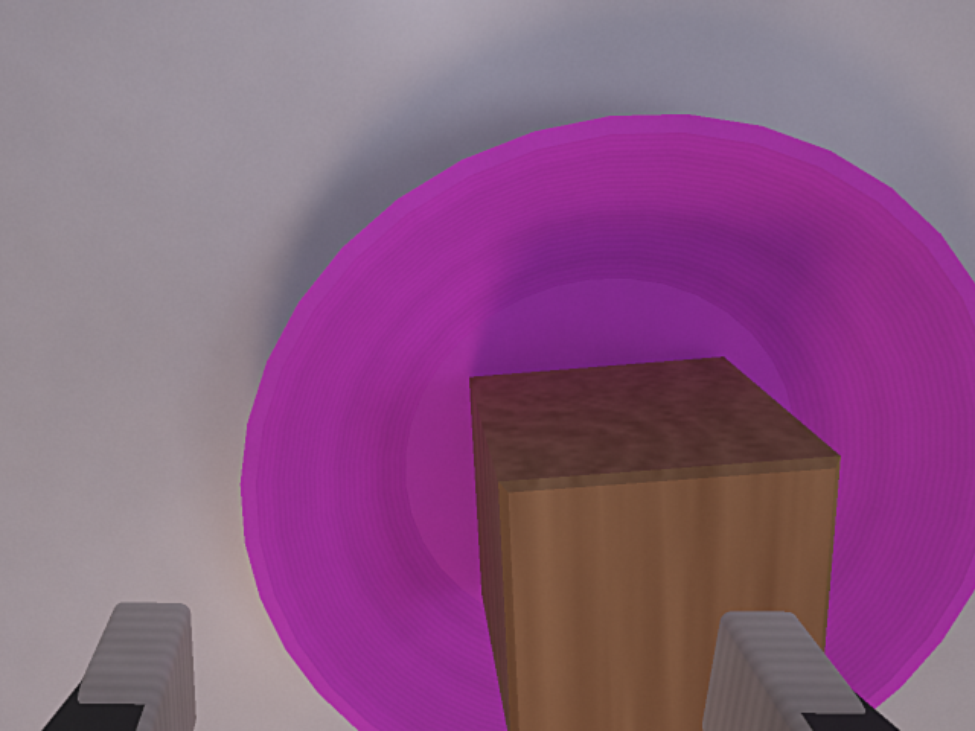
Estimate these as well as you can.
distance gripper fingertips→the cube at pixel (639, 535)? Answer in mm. About 59 mm.
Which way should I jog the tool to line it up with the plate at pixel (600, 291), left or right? Right.
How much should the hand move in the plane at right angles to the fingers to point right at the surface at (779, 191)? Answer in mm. Right by 64 mm; up by 36 mm.
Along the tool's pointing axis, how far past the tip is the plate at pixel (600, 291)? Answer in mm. About 98 mm.
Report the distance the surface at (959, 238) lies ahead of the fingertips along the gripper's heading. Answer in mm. About 101 mm.
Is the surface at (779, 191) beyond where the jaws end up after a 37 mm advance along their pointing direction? Yep.
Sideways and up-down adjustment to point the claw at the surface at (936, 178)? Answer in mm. Right by 103 mm; up by 35 mm.
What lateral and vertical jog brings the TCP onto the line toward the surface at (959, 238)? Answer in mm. Right by 109 mm; up by 24 mm.
